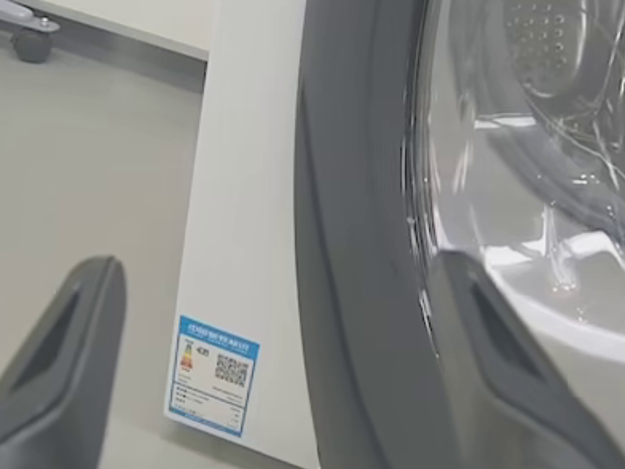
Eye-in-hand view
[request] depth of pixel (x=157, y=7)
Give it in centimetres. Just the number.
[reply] 99.3
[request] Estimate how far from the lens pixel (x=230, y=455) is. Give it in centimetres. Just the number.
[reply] 63.1
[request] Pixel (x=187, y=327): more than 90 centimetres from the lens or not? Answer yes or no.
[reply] no
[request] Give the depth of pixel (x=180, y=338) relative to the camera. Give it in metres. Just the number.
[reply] 0.562
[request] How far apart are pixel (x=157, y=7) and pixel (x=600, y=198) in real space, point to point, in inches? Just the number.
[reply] 28.1
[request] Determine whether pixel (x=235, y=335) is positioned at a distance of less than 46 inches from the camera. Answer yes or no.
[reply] yes
